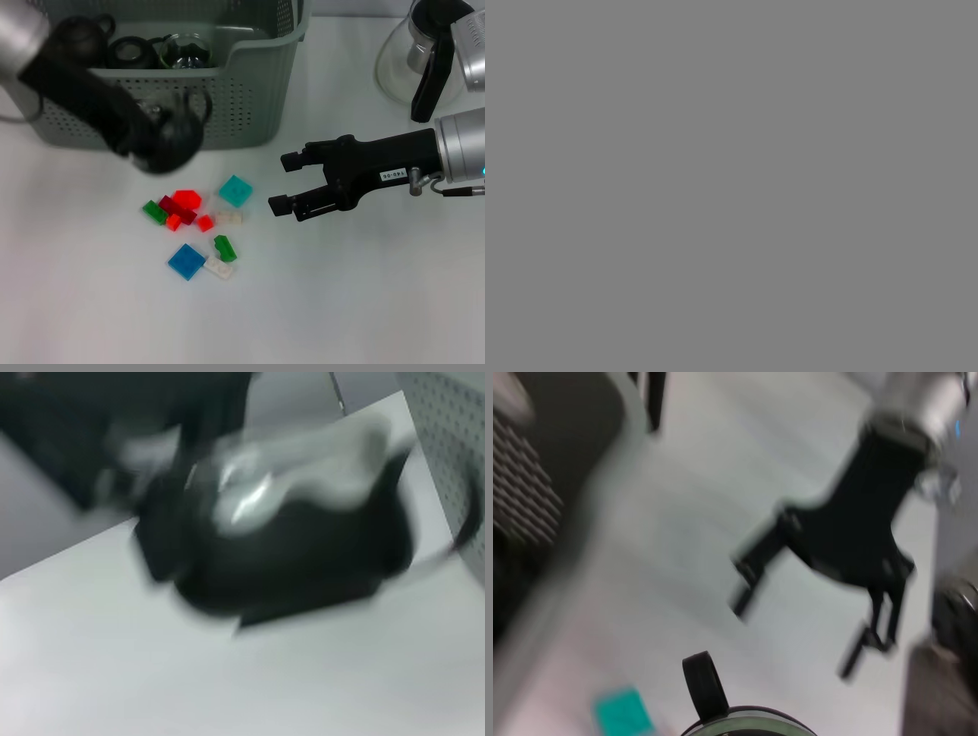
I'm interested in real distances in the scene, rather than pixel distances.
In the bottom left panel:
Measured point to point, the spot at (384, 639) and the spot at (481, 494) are twelve centimetres apart.
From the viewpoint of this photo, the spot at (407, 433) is sixty-seven centimetres away.
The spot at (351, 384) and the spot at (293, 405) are six centimetres apart.
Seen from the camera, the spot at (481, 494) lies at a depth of thirty-eight centimetres.
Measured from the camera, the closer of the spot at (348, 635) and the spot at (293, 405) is the spot at (348, 635).
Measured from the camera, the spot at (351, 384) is eighty-five centimetres away.
